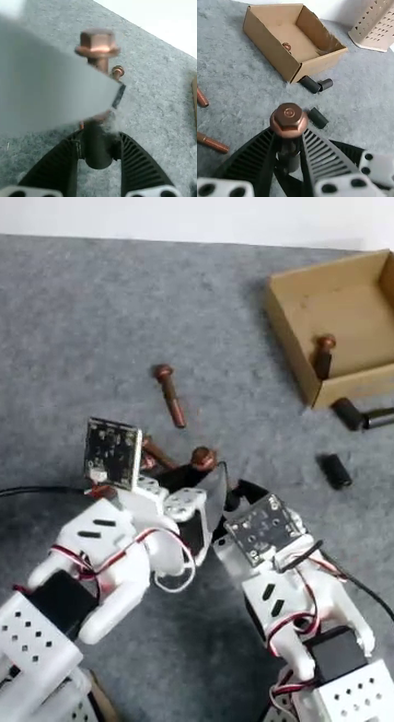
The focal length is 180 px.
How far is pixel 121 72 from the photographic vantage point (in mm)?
299

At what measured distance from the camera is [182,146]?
0.234 metres

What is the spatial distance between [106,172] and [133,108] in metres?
0.103

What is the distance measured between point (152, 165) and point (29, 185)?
2.16 inches

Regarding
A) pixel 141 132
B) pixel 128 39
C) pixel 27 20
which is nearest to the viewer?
pixel 141 132

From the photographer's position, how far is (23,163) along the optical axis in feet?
0.580

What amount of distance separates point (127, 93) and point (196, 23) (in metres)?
0.252

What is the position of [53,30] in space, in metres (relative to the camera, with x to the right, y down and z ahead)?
(-0.082, -0.125, 0.347)

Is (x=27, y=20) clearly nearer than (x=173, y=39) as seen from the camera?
Yes

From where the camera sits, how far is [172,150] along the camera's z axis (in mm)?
226

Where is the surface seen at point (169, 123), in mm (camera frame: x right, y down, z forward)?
(101, 36, 258)

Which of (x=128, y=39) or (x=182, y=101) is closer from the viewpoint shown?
(x=182, y=101)

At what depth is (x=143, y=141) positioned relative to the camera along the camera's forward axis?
0.740 feet

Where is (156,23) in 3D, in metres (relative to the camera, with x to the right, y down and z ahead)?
(0.139, -0.179, 0.436)

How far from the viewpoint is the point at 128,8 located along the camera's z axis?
456 millimetres

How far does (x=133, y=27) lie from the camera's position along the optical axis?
1.491 ft

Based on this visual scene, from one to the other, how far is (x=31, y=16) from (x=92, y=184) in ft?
1.058

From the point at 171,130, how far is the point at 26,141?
0.183 m

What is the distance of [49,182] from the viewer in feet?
0.266

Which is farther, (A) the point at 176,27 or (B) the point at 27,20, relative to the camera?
(A) the point at 176,27

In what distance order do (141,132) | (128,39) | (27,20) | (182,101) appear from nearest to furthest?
(141,132) → (182,101) → (27,20) → (128,39)

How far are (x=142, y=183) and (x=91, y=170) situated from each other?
0.112 m

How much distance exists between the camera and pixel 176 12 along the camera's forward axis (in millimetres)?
399
